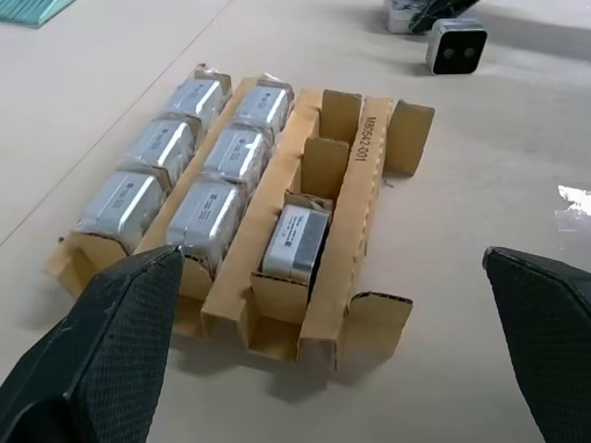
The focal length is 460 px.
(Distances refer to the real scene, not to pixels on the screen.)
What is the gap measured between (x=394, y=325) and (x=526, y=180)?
0.565 ft

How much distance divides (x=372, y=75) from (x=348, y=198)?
0.192 meters

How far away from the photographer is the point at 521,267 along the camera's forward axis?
0.289 feet

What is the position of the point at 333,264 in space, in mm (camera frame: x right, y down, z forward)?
(18, 20, 211)

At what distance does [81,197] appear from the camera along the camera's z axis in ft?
0.965

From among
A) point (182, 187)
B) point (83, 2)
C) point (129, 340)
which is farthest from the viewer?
point (83, 2)

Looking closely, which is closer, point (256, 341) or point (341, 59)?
point (256, 341)

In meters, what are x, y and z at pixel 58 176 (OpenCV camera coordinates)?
(-0.160, -0.030, 0.307)

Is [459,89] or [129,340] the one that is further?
[459,89]

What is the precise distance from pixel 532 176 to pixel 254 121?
19.0 centimetres

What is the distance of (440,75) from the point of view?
0.392m

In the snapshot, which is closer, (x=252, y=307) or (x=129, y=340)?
(x=129, y=340)

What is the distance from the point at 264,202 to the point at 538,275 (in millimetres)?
169

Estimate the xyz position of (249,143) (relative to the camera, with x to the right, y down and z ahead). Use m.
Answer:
(-0.025, -0.042, 0.249)

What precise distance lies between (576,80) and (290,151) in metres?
0.283

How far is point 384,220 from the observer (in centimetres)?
28.1

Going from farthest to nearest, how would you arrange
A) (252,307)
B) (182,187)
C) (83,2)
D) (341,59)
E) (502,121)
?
(83,2)
(341,59)
(502,121)
(182,187)
(252,307)

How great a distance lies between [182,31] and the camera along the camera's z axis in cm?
44.5

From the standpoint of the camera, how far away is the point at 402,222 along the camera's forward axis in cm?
28.0

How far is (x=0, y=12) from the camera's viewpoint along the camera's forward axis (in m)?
0.461

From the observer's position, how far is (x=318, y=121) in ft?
0.963

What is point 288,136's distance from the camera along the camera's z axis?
0.275 m

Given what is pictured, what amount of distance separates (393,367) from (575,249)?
138 mm
